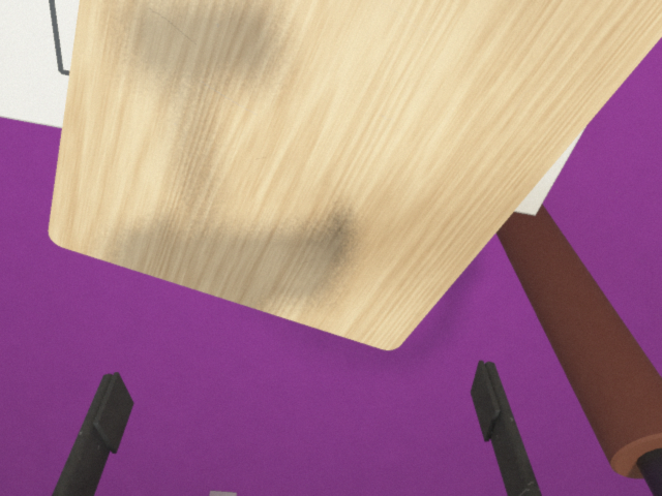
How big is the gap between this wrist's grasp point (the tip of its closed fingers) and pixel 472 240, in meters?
0.229

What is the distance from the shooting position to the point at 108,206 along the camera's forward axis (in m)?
0.310

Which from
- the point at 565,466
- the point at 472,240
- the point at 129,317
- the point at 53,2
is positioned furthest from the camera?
the point at 565,466

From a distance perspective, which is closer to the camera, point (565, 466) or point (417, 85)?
point (417, 85)

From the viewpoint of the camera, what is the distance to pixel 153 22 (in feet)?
0.795

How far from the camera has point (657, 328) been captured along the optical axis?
1649 millimetres

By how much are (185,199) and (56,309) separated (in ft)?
5.005

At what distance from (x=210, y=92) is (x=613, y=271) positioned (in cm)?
156.5

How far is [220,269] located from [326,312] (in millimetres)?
90

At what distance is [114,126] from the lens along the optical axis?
276mm

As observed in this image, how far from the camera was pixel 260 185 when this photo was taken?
0.301 meters

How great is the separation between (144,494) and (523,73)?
271.0cm

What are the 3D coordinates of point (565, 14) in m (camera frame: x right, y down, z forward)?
(0.121, -0.120, 0.242)

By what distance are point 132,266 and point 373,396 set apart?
1674 millimetres

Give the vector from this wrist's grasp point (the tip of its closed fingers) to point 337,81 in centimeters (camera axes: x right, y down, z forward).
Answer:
(1.2, -13.1, 12.9)

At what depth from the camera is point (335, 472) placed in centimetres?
225.0

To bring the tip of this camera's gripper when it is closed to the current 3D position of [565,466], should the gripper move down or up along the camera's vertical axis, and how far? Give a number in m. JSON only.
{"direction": "down", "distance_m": 1.004}

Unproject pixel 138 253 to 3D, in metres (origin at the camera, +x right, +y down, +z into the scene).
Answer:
(-0.138, 0.004, 0.335)

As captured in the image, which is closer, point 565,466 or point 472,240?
point 472,240

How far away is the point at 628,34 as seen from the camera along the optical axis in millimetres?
248

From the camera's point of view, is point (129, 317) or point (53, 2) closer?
point (53, 2)

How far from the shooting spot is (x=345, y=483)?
2313 millimetres

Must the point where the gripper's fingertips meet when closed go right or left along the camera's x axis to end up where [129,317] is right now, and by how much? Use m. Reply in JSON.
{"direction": "left", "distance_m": 0.676}

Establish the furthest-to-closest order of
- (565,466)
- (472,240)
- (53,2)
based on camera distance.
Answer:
1. (565,466)
2. (472,240)
3. (53,2)

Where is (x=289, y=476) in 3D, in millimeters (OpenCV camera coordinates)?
(-203, 1109, 2271)

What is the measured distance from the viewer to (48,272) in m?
1.470

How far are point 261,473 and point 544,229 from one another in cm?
200.7
